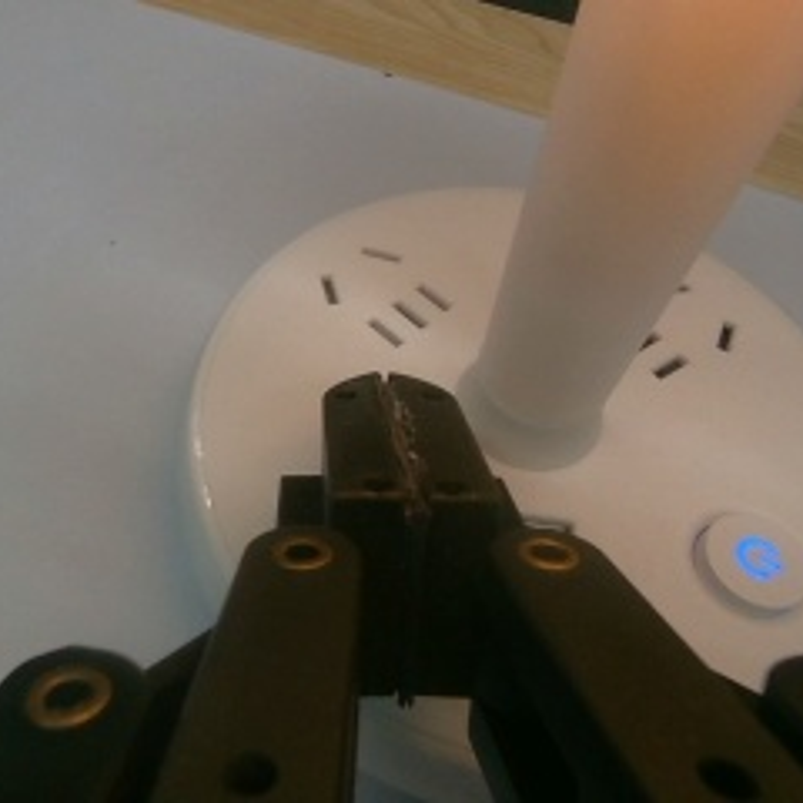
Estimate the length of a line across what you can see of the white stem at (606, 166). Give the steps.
Physical span ≈ 2.1 cm
Opposite edges: (546, 129), (711, 231)
Span in the image = sqrt((711 - 546)^2 + (231 - 129)^2) = 194 px
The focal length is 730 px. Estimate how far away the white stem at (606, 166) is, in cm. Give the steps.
Distance = focal length * physical span / span in the image = 730 * 2.1 / 194 = 7.9 cm
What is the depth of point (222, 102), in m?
0.221
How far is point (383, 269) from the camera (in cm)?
14.1
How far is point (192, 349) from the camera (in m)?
0.167
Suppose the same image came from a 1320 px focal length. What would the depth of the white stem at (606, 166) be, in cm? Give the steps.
Distance = focal length * physical span / span in the image = 1320 * 2.1 / 194 = 14.3 cm
